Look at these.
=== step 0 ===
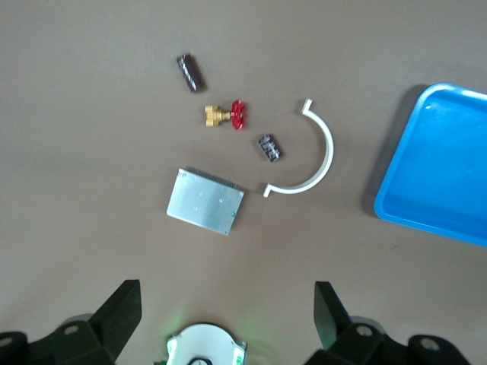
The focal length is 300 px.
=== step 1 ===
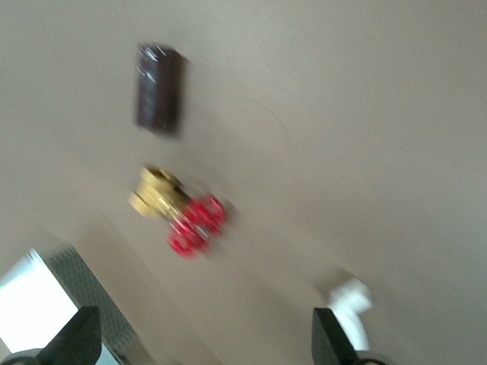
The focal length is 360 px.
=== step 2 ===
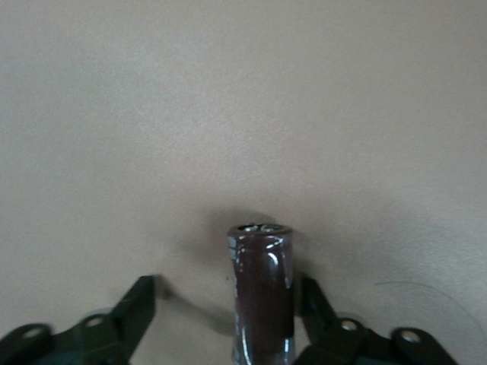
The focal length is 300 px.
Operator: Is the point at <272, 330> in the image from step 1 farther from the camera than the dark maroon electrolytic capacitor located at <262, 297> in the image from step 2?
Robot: Yes
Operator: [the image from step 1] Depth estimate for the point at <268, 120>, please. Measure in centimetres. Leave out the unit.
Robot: 27.5
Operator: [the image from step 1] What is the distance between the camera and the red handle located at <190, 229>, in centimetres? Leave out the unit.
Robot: 25.8
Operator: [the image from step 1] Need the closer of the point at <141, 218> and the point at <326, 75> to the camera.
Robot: point at <326, 75>
